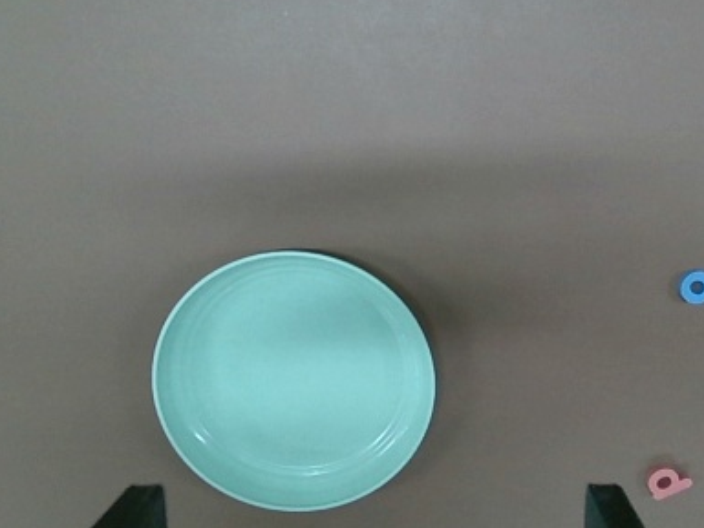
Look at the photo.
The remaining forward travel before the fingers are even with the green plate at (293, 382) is 0.346 m.
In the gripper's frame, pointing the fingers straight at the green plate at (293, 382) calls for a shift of 0.084 m left and 0.078 m down.
